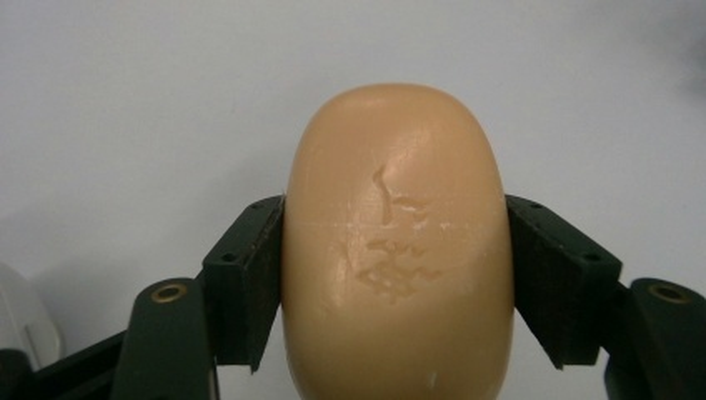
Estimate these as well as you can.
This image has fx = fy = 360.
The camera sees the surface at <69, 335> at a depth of 6.4 inches.
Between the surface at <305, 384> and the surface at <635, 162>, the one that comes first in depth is the surface at <305, 384>.
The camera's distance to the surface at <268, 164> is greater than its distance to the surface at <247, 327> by 5.3 inches.
